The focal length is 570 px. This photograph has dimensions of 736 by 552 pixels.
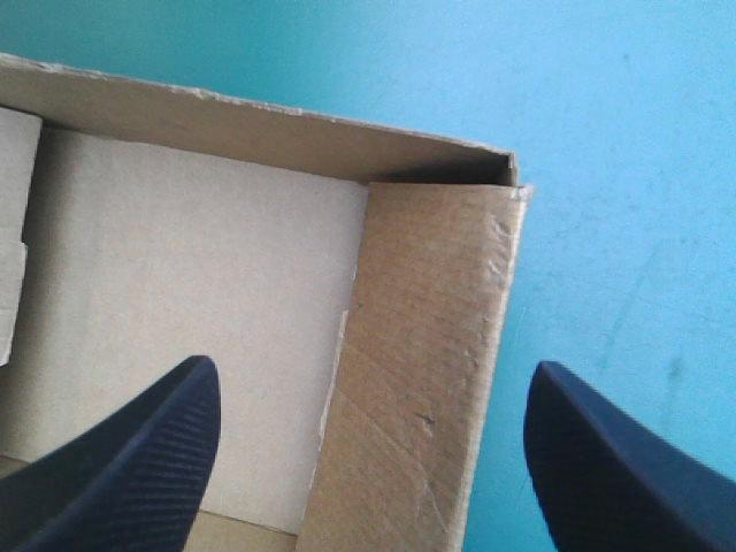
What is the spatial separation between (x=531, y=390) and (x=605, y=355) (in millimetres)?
168

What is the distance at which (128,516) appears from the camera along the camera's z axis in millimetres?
80

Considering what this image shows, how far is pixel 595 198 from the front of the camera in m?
0.27

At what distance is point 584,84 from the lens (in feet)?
0.88

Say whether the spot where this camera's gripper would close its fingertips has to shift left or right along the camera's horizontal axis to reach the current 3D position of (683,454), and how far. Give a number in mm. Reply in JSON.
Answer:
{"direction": "right", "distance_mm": 45}

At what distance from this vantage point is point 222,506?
29.1cm

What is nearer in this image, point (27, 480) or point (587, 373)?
point (27, 480)

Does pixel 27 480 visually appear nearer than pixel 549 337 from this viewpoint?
Yes

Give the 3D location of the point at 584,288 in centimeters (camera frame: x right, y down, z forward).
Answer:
(10.2, 1.8, 26.8)

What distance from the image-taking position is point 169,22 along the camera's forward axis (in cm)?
29.7

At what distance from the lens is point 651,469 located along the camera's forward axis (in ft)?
0.26

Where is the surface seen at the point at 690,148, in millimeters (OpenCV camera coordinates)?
(148, -46, 262)

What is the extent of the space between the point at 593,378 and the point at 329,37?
20.9cm

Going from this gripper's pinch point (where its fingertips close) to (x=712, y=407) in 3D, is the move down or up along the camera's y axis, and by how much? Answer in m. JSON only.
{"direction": "down", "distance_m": 0.039}

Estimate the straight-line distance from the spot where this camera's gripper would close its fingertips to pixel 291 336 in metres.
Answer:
0.17

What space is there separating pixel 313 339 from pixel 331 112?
115mm

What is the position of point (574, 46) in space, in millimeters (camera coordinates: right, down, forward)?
(97, -95, 269)

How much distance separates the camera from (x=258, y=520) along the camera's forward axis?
11.33 inches

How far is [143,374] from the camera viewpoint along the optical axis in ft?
0.98

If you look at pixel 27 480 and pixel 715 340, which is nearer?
pixel 27 480

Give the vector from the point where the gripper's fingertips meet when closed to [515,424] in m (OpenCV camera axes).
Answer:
(0.069, 0.051, 0.149)

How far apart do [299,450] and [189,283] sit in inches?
4.00

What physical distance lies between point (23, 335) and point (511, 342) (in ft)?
0.83

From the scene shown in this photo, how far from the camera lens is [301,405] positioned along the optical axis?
0.28m

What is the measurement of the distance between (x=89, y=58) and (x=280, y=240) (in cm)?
14.2
